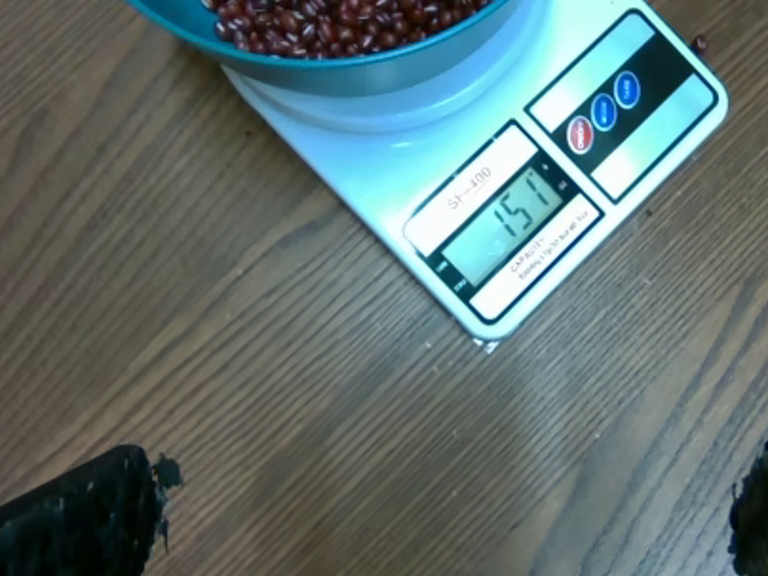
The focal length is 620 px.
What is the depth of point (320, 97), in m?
0.238
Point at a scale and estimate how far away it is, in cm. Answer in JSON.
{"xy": [493, 164], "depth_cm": 25.5}
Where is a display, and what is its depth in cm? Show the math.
Pixel: (510, 217)
Edge pixels: (456, 269), (546, 184)
Size in the image = √((546 - 456)² + (269 - 184)²) = 124 px
True size ≈ 5.1 cm
Depth = focal length · true size / size in the image = 620 · 5.1 / 124 = 25.5 cm
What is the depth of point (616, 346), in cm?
26.3
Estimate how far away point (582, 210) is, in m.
0.256
